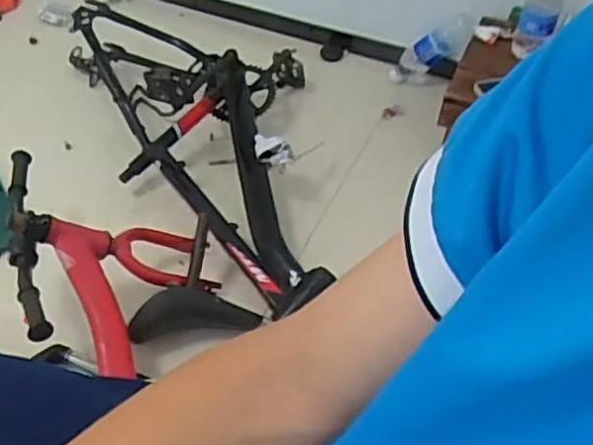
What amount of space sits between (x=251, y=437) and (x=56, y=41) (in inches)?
61.00

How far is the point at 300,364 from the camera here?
13.54 inches

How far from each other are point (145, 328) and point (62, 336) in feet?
0.528

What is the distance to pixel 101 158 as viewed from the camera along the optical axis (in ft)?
4.952

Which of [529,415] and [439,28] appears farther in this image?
[439,28]

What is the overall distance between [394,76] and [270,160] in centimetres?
49.6

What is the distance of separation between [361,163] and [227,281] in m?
0.430

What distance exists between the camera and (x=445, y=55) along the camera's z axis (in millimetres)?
1613

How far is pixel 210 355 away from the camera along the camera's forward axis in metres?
0.364

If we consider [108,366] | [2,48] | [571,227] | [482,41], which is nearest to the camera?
[571,227]

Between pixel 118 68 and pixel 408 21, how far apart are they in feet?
2.212

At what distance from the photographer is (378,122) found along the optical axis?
1578 mm

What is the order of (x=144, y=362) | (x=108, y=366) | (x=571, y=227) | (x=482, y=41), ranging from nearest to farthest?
(x=571, y=227), (x=108, y=366), (x=144, y=362), (x=482, y=41)

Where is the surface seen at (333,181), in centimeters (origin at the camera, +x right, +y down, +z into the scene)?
(6.8, -8.2, 144.3)

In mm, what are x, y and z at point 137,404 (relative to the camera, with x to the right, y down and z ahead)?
(-89, 101, 370)

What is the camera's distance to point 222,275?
1.236 m

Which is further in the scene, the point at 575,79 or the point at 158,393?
the point at 158,393

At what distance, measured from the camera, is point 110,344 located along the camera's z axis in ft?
3.330

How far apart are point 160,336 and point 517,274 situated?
956mm

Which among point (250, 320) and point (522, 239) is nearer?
point (522, 239)

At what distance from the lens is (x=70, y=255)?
1.026 meters

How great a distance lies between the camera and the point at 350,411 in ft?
1.111

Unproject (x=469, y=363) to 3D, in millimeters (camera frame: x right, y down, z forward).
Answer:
(60, 50, 254)
